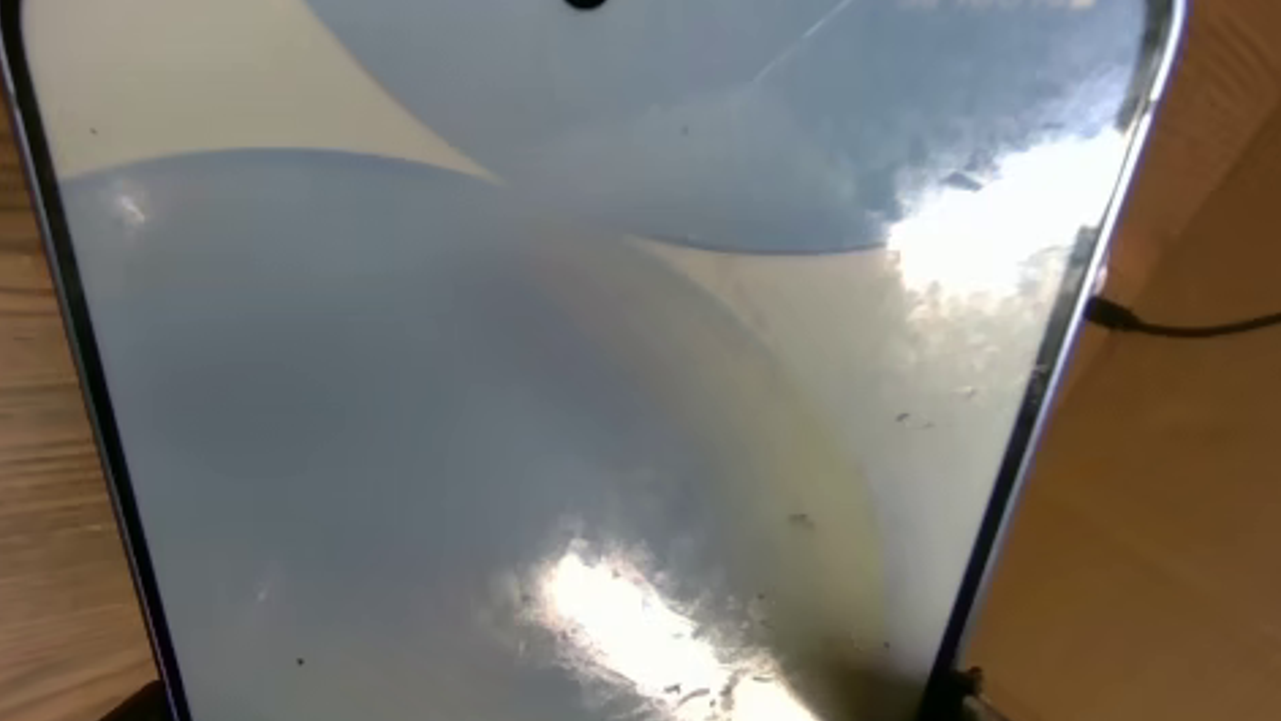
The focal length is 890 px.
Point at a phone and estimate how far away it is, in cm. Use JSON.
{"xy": [577, 227], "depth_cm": 6.4}
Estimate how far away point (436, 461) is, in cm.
7.3
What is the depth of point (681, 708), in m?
0.08
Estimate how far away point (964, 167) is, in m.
0.06
